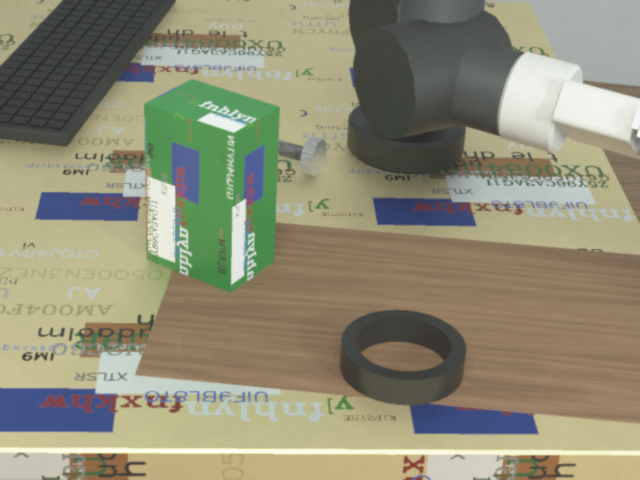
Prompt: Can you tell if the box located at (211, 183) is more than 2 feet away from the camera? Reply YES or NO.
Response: YES

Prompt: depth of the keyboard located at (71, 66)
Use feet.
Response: 5.3 feet

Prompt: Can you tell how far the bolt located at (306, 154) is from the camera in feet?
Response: 4.7 feet

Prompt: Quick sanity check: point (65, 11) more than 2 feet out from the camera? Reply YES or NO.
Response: YES

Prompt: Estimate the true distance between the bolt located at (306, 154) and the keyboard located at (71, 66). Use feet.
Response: 1.1 feet

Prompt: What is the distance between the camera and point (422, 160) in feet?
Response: 4.7 feet

